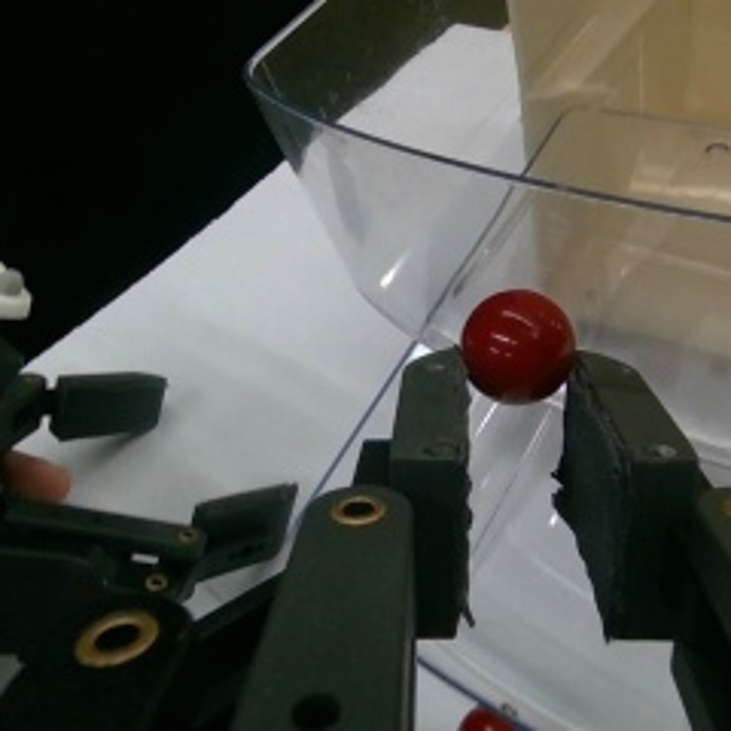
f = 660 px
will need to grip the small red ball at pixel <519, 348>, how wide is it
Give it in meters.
0.018 m
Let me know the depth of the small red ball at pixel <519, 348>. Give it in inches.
4.0 in or so.
